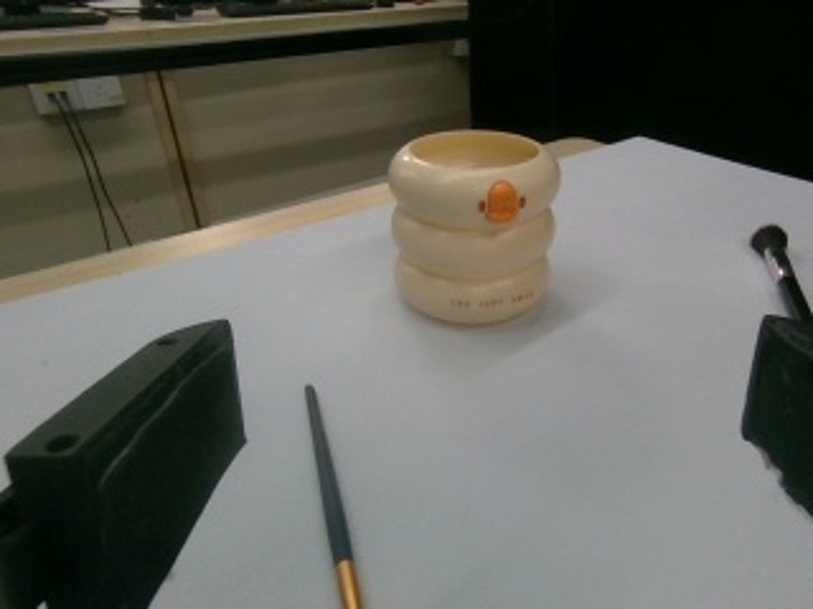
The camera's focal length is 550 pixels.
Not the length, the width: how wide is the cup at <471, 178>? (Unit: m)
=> 0.098 meters
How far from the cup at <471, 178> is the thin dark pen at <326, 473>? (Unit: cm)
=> 16.4 centimeters
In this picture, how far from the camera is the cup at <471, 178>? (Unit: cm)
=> 29.2 centimeters
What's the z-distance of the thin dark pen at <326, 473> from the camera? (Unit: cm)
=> 24.1 centimeters
